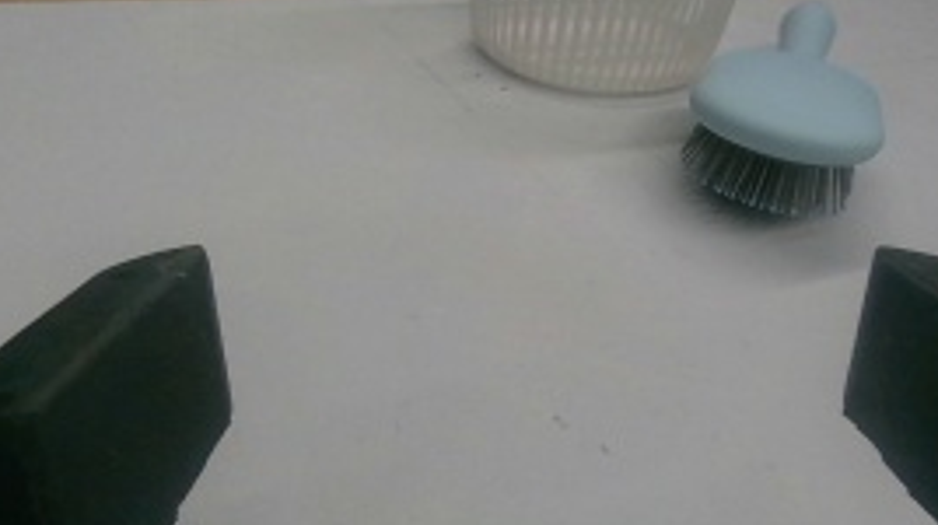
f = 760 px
<question>To push the handle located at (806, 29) off the farther of the photo's left and right edges, which side of it do I poke, right or left?</question>
<answer>Right</answer>
<question>Would turning the camera to the right make the handle drift toward the edge of the frame?</question>
<answer>No</answer>
